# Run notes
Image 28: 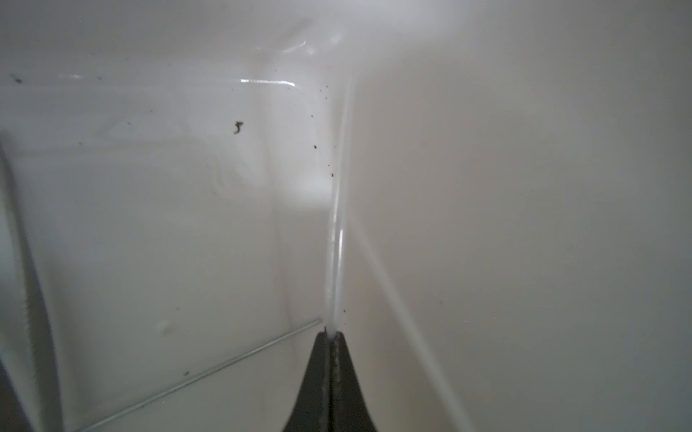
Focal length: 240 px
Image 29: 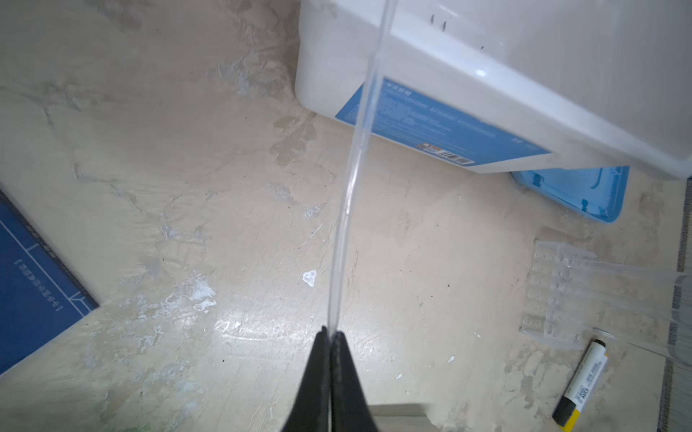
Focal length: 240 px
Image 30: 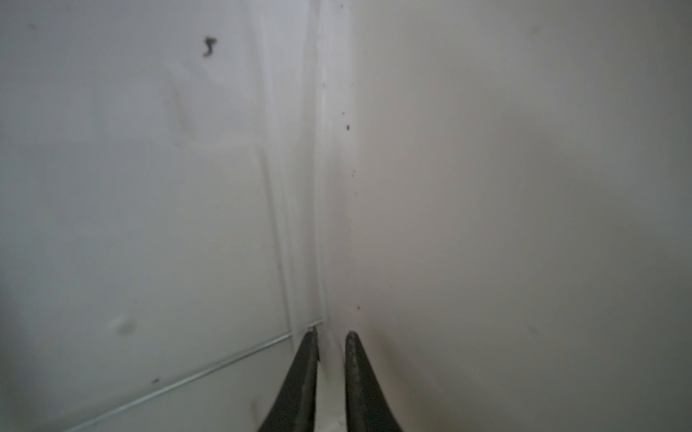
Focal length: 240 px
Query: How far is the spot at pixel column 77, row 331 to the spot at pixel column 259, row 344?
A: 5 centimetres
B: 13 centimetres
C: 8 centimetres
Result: A
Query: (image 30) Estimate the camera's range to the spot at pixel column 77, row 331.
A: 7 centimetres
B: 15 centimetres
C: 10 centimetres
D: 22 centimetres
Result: A
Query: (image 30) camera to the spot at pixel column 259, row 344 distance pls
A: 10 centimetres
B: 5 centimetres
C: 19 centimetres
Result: A
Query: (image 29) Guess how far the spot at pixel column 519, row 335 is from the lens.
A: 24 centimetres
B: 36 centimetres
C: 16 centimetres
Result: B
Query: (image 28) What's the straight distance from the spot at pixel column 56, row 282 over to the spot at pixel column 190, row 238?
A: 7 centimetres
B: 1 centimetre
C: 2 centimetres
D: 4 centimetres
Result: D
